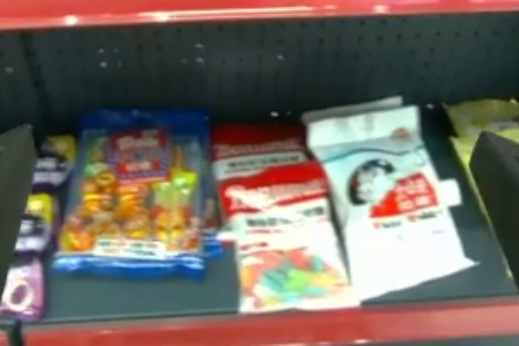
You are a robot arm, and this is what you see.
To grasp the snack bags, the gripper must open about 10.9 centimeters.
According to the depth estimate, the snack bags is 62.1 centimeters from the camera.
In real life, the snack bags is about 16.5 centimeters long.
